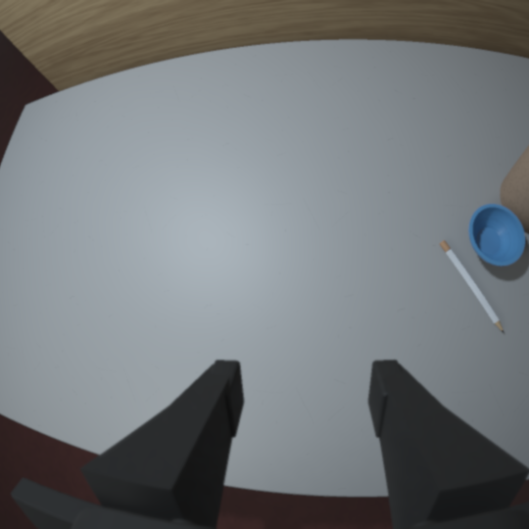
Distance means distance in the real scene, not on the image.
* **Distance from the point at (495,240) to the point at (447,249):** 7 cm
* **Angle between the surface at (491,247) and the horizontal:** 0°
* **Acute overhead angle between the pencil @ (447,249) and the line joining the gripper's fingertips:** 58°
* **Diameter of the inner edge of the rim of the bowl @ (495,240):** 7 cm
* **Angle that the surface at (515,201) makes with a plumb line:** 2°
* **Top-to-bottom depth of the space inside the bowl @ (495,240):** 3 cm
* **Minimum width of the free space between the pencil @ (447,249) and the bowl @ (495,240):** 2 cm
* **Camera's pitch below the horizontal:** 71°
